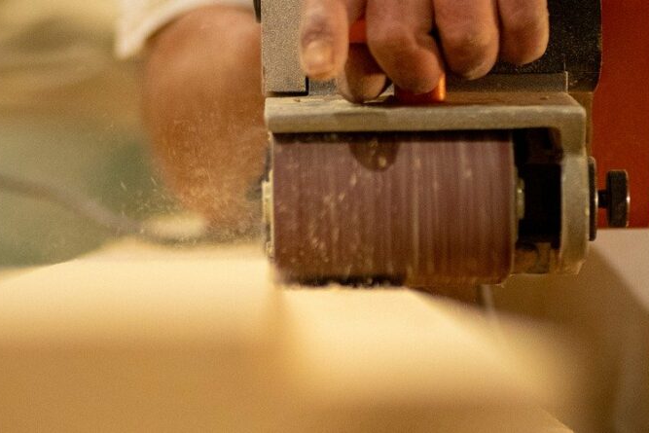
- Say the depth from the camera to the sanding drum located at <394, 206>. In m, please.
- 0.369 m
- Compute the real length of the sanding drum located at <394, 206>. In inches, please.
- 3.0 in
